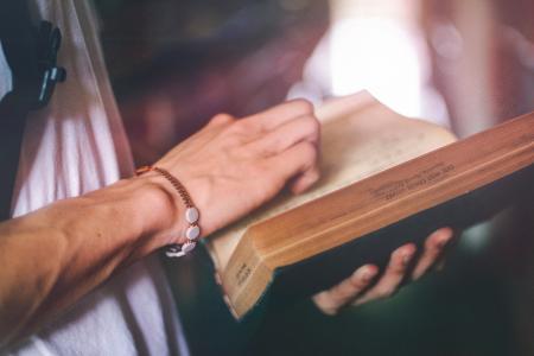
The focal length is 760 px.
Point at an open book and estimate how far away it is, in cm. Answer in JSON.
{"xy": [363, 204], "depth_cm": 50.0}
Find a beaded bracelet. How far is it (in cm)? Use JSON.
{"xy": [189, 214], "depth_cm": 56.2}
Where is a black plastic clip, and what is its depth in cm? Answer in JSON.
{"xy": [48, 63], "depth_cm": 51.9}
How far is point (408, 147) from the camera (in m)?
0.60
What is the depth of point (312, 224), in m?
0.49
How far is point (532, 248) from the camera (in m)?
0.65
